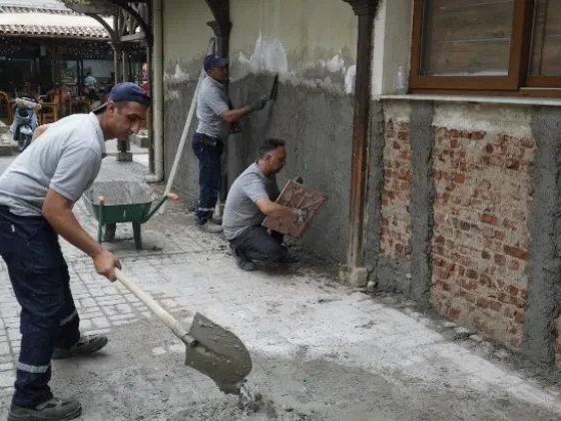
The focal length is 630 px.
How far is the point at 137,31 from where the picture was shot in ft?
41.4

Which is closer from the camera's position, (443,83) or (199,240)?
(443,83)

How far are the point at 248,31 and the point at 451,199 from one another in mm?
3749

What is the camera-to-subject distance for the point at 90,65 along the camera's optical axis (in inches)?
893

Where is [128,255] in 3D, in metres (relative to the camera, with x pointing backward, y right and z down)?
(-6.16, -1.47, 0.43)

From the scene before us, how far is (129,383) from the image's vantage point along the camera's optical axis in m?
3.57

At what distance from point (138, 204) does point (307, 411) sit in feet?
10.9

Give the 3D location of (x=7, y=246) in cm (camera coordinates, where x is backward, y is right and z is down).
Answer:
(-312, -134, 17)

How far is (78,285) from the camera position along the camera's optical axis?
205 inches

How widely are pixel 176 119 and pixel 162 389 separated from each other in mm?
6663

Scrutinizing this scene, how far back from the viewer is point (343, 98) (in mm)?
5337

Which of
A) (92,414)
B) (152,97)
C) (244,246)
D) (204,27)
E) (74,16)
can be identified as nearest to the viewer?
(92,414)

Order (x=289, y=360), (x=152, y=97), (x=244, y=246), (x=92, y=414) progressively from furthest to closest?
1. (x=152, y=97)
2. (x=244, y=246)
3. (x=289, y=360)
4. (x=92, y=414)

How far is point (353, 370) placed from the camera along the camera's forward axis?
12.3 ft

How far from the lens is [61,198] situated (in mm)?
2955

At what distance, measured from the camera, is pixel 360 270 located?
204 inches

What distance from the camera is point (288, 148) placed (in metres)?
6.37

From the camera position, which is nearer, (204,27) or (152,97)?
(204,27)

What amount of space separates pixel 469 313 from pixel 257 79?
12.3 ft

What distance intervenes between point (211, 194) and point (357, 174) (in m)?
2.67

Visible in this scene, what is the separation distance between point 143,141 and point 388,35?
1212cm

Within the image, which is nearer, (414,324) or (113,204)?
(414,324)

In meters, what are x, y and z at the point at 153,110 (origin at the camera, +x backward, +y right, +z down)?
(-10.31, -2.06, -1.62)
